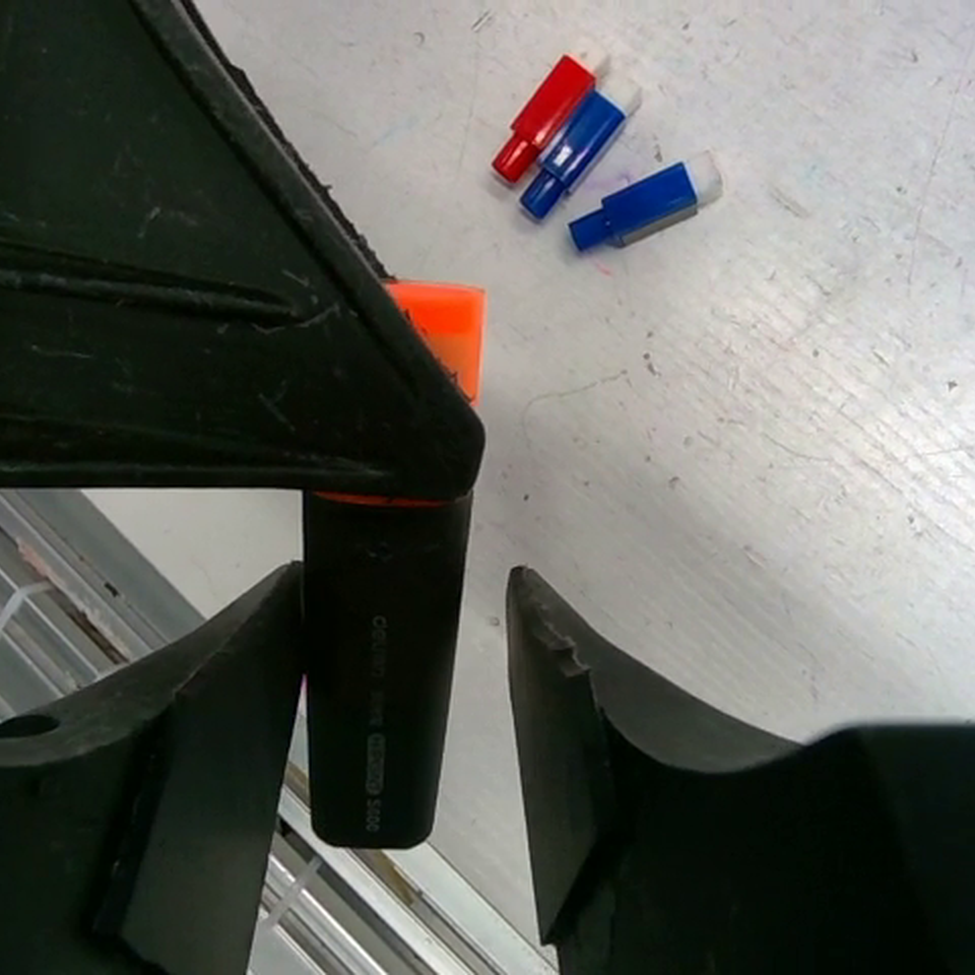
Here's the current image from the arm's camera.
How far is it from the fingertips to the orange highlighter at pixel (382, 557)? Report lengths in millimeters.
21
